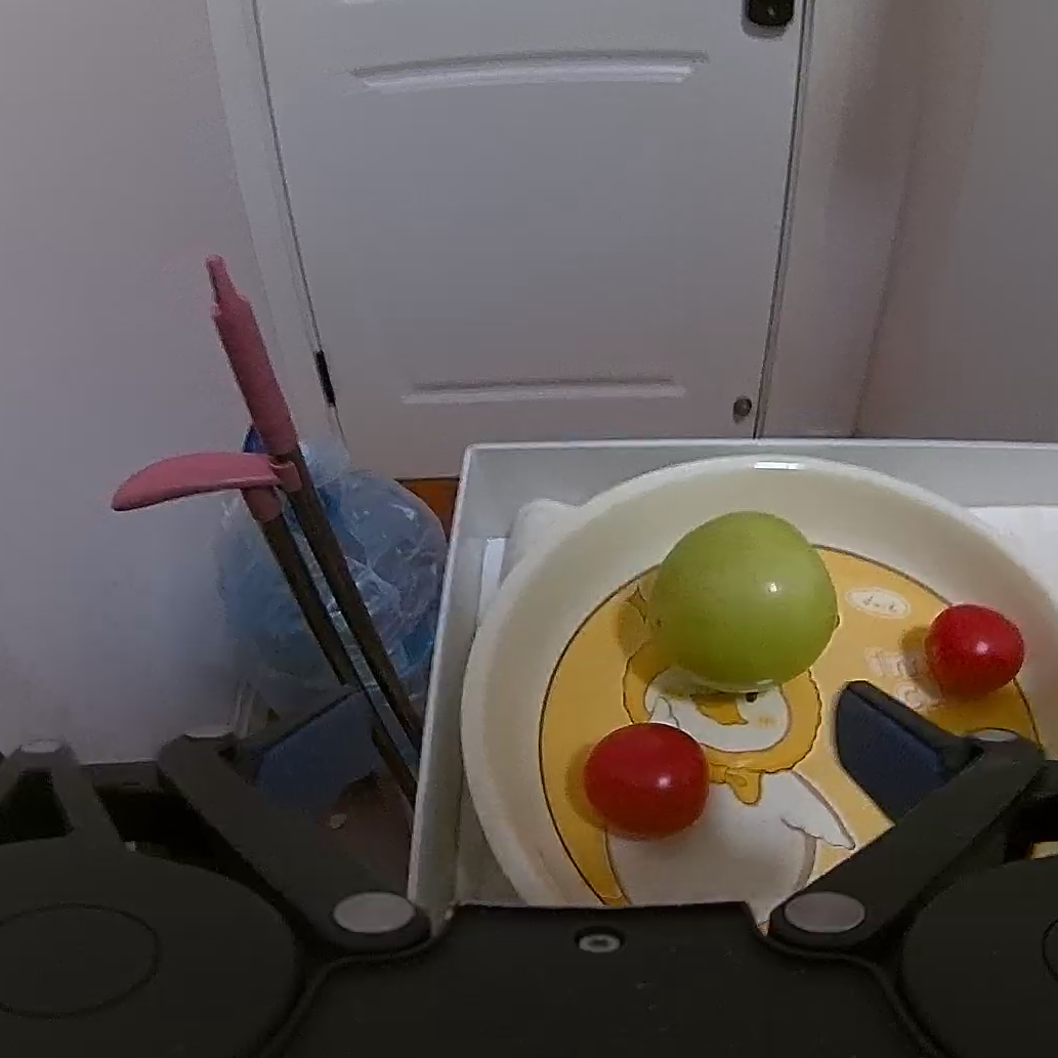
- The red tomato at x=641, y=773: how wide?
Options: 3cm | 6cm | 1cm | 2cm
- 3cm
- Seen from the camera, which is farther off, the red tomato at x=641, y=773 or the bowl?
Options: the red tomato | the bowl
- the bowl
